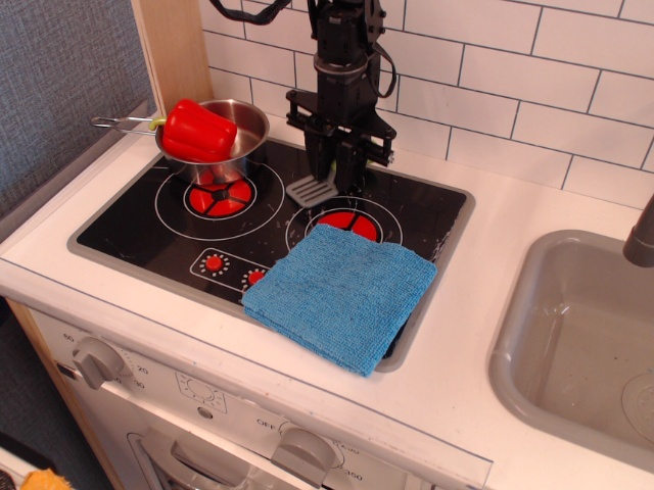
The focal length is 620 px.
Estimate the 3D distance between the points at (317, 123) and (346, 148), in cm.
3.7
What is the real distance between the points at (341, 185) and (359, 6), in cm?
13.8
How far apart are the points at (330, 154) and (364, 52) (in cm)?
9.6
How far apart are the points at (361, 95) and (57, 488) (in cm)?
33.4
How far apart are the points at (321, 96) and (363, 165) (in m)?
0.072
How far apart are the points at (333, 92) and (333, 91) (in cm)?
0.1
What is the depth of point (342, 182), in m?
0.502
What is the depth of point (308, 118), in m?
0.507
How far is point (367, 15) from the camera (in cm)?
41.2
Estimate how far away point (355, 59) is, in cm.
43.7
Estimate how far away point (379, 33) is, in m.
0.450
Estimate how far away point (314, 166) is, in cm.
51.3
